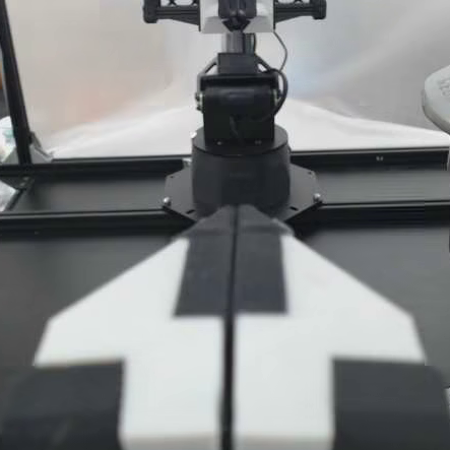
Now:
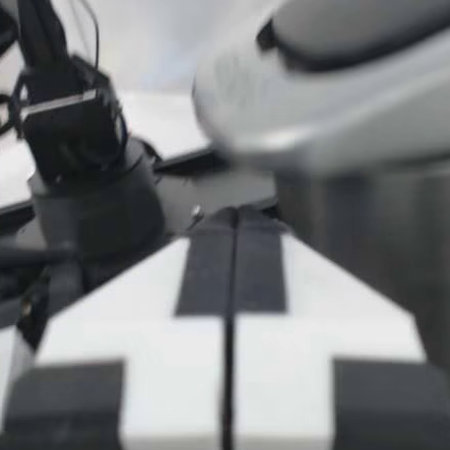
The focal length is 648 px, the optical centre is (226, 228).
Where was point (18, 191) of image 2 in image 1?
[163, 149]
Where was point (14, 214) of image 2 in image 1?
[158, 167]
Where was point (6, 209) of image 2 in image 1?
[152, 161]
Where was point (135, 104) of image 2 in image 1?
hidden
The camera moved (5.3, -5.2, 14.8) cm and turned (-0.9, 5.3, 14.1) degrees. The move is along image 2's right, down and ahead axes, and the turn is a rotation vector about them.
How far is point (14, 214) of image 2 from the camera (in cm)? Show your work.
In image 1: (158, 167)
Lens distortion: small
Corrected for the turn = (158, 167) rotated by (0.9, -5.3, -14.1) degrees = (83, 182)
Disparity in x = 83 - 14 = 69 px
Pixels from centre = 83 - 226 = -143 px
Depth = (focal length · move right - pixels from centre · move ahead) / disparity = (648 · 5.3 - (-143) · 14.8) / 69 = (3434.4 - (-2116.4)) / 69 = 5550.8 / 69 = 80.4 cm
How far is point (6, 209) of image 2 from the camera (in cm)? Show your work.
In image 1: (152, 161)
Lens distortion: small
Corrected for the turn = (152, 161) rotated by (0.9, -5.3, -14.1) degrees = (75, 177)
Disparity in x = 75 - 6 = 69 px
Pixels from centre = 75 - 226 = -151 px
Depth = (focal length · move right - pixels from centre · move ahead) / disparity = (648 · 5.3 - (-151) · 14.8) / 69 = (3434.4 - (-2234.8)) / 69 = 5669.2 / 69 = 82.2 cm
